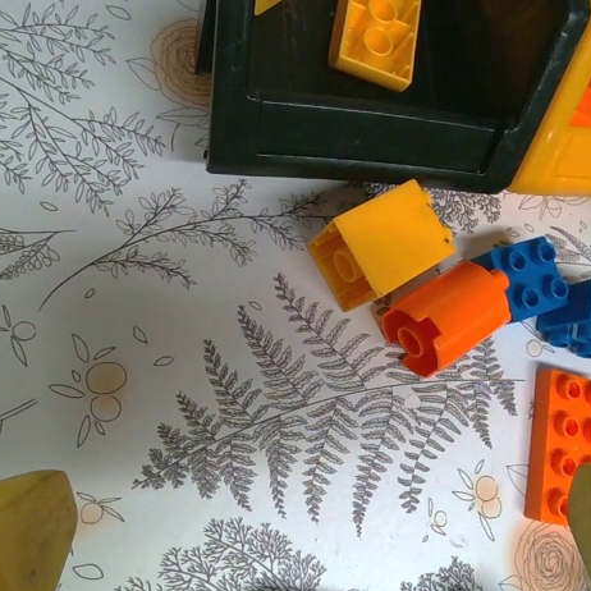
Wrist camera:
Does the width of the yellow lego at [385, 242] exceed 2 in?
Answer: No
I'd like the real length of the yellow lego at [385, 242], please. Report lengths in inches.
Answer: 1.9 in
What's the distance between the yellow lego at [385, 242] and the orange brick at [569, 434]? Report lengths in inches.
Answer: 4.7 in
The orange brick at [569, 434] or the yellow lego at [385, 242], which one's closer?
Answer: The yellow lego
